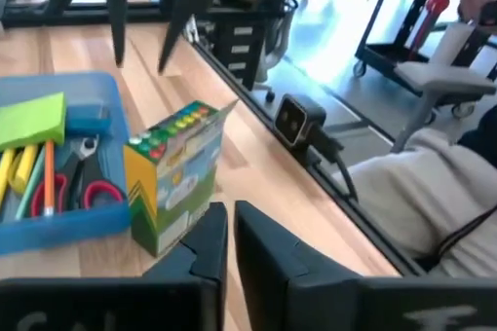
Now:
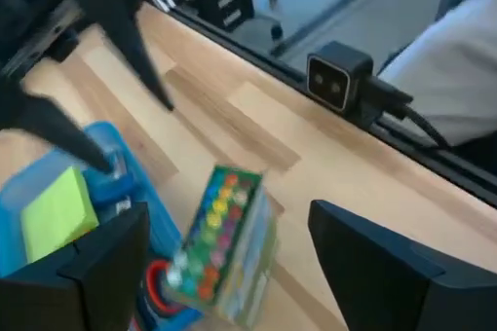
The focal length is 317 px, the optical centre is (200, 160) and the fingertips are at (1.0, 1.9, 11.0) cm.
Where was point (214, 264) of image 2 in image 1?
[168, 144]
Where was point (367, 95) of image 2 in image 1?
[314, 140]
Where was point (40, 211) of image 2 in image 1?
[13, 113]
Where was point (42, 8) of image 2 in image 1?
out of view
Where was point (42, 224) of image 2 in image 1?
[10, 121]
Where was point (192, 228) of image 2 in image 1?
[162, 122]
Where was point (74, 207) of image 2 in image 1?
[49, 118]
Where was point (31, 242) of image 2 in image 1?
out of view
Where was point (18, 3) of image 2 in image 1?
out of view
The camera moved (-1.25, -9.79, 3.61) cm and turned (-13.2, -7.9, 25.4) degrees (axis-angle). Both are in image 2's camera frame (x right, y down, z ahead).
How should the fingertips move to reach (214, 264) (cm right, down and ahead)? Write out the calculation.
Same point in image 1: (168, 144)
Lens distortion: small
With the camera's turn undone = (168, 144) rotated by (13.2, 7.9, -25.4) degrees = (190, 78)
Disparity in y = 78 − 264 = -186 px
Pixels from centre = 78 − 160 = -82 px
Depth = (focal length × move down − pixels from centre × move ahead) ÷ disparity = (317 × (-9.79) − (-82) × 3.61) ÷ (-186) = (-3103.43 − (-296.02)) ÷ (-186) = -2807.41 ÷ (-186) = 15.1 cm
Right of the camera = (x − centre x) × depth ÷ focal length = (214 − 200) × 15.1 ÷ 317 = 0.7 cm
Down from the camera = (y − centre y) × depth ÷ focal length = (264 − 160) × 15.1 ÷ 317 = 5.0 cm
From the fingertips = (right, down, depth) − fingertips = (0.7, 5.0, 15.1) − (1.0, 1.9, 11.0) = (-0.3, 3.1, 4.1) cm
Is that point where the fingertips would close? no
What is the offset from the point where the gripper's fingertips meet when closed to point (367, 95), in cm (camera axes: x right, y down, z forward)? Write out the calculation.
Same point in image 1: (314, 140)
Lens distortion: small
With the camera's turn undone = (314, 140) rotated by (13.2, 7.9, -25.4) degrees = (334, -2)
Disparity in y = -2 − 95 = -97 px
Pixels from centre = -2 − 160 = -162 px
Depth = (focal length × move down − pixels from centre × move ahead) ÷ disparity = (317 × (-9.79) − (-162) × 3.61) ÷ (-97) = (-3103.43 − (-584.82)) ÷ (-97) = -2518.61 ÷ (-97) = 26.0 cm
Right of the camera ≈ 13.9 cm
Down from the camera ≈ -5.4 cm
From the fingertips = (right, down, depth) − fingertips = (13.9, -5.4, 26.0) − (1.0, 1.9, 11.0) = (12.9, -7.3, 15.0) cm
Is that point where the fingertips would close? no
